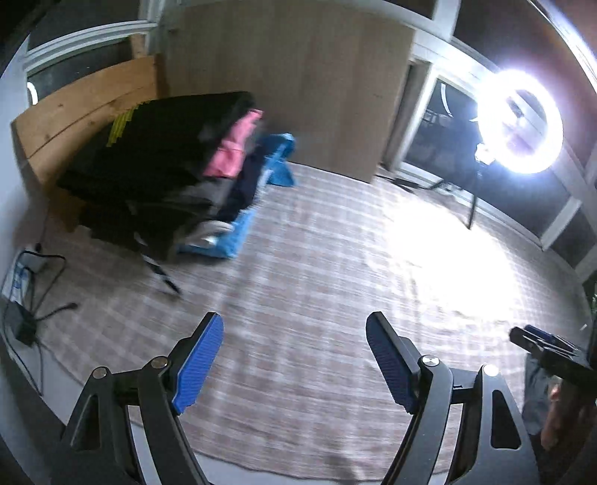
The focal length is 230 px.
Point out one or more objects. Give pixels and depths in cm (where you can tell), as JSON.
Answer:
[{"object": "wooden board", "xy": [75, 111]}, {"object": "power strip", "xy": [22, 289]}, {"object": "tall panel", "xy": [298, 75], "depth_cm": 39.5}]

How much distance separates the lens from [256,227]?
357mm

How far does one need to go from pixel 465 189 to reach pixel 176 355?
0.832m

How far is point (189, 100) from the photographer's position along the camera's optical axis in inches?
10.72

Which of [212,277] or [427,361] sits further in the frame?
[212,277]

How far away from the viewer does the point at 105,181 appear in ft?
0.684

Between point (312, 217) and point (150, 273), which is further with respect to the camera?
point (312, 217)

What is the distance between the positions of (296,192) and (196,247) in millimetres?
225

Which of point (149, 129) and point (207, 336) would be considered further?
point (149, 129)

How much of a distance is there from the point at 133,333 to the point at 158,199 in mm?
165

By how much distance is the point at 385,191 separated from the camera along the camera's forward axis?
49.9 centimetres

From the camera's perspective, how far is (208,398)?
192 mm

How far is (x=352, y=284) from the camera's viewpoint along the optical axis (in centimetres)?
31.8

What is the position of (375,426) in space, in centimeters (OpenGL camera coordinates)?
(9.1, -20.1, -19.4)

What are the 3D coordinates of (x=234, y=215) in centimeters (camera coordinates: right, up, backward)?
(-8.2, 4.7, -29.6)

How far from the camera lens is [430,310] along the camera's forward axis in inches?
12.15

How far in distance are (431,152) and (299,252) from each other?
54.6 centimetres

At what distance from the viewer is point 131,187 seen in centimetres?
21.2
